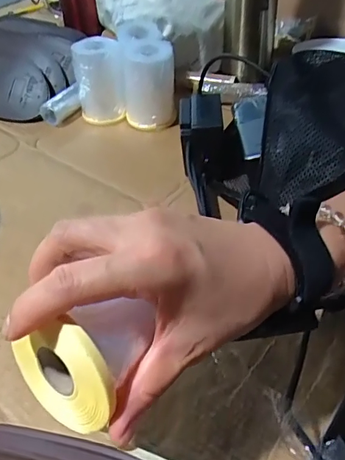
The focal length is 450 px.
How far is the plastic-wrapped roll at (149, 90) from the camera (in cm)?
63.1
